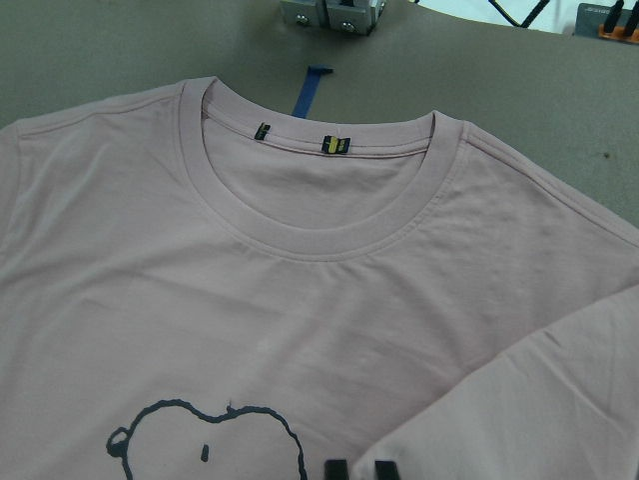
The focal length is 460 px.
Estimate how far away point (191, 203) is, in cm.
30.0
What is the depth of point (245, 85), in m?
0.322
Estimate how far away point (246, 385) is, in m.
0.259
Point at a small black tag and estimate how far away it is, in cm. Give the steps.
Location: (333, 145)
Endpoints: (322, 145), (348, 145)
Apparent span = 348 − 322 = 26 px
True span ≈ 1.7 cm
Depth = focal length × true span / apparent span = 460 × 1.7 / 26 = 30.1 cm
